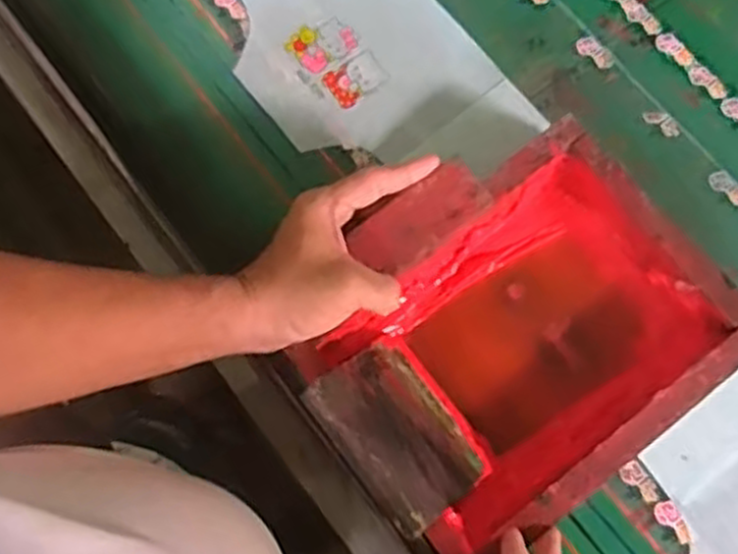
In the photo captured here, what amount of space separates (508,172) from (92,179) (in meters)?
0.342

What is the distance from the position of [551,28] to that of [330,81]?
188mm

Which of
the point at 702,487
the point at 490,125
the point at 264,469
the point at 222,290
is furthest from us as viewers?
the point at 264,469

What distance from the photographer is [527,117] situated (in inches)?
24.43

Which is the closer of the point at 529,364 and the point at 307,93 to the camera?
the point at 529,364

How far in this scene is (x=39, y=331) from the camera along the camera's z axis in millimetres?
438

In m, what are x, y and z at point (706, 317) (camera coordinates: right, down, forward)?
(0.233, 0.028, 0.537)

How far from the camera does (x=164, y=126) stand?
672mm

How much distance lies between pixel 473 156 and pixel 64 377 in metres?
0.348

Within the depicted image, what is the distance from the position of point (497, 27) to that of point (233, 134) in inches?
9.46

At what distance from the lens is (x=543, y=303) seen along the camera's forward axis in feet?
1.881

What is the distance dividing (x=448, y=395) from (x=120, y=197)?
12.42 inches

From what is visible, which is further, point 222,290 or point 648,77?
point 648,77

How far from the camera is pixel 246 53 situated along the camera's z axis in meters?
0.646

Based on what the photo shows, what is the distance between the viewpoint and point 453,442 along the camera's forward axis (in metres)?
0.527

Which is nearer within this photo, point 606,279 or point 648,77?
point 606,279

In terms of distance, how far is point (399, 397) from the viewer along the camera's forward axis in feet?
1.722

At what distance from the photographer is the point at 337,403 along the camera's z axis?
496 mm

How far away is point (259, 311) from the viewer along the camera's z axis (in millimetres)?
489

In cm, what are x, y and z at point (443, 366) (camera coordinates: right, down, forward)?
(5.5, 6.7, 57.3)

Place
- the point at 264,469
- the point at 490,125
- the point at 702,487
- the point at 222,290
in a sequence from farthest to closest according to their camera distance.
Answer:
the point at 264,469, the point at 490,125, the point at 702,487, the point at 222,290

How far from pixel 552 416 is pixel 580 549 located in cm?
9.2

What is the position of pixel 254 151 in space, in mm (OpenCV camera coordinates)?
(-97, -106, 647)
